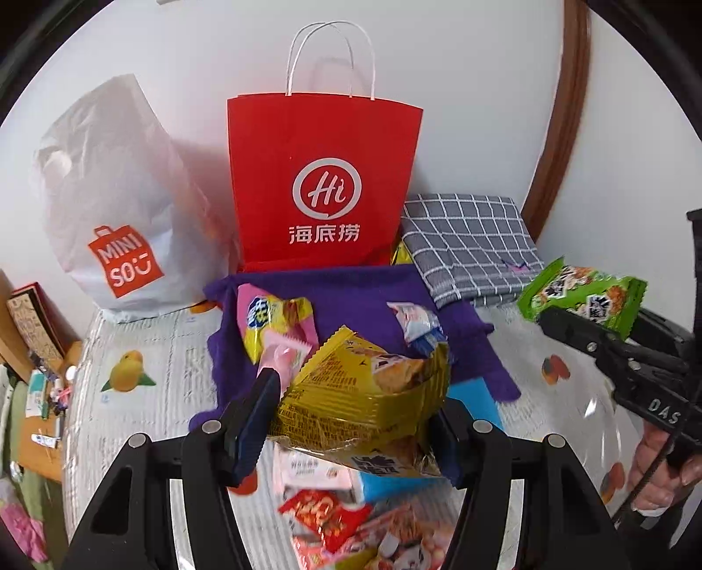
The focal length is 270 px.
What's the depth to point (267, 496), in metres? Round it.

0.20 metres

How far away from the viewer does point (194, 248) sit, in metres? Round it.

0.29 metres

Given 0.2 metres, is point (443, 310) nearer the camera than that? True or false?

False

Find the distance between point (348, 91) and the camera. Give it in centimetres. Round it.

32 centimetres

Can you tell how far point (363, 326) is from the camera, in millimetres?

353 millimetres

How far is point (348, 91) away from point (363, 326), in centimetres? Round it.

36 centimetres

